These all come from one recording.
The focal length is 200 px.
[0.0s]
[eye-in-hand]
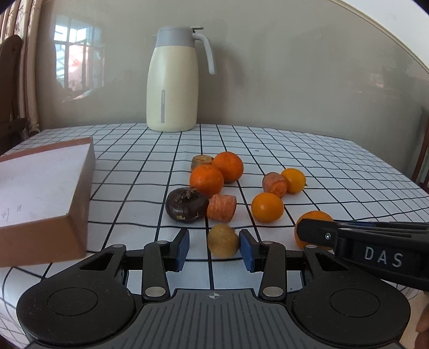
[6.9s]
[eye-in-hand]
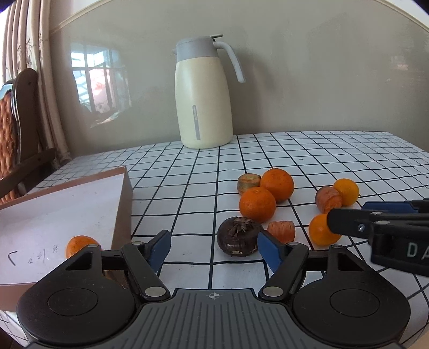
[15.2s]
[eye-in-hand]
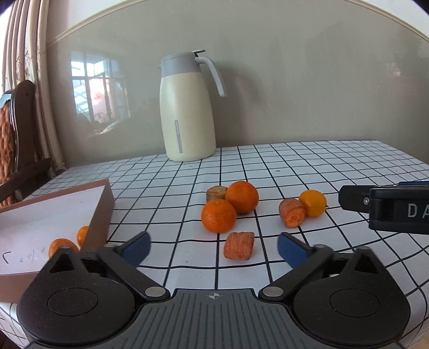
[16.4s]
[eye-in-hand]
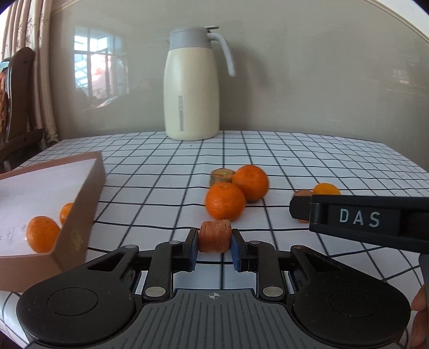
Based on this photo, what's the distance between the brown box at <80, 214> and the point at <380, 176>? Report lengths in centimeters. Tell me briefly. About 45.9 centimeters.
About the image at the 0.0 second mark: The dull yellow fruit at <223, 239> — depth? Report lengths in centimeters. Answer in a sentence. That's 13.7 centimeters.
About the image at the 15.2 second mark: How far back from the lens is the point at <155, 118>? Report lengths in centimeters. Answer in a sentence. I'd estimate 57.7 centimeters.
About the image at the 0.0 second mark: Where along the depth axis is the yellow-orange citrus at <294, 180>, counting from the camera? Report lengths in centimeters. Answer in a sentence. I'd estimate 24.6 centimeters.
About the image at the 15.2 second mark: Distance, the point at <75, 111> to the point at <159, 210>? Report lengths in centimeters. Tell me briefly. About 59.8 centimeters apart.
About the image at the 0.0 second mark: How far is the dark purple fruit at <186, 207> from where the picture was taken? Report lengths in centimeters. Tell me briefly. 18.4 centimeters.
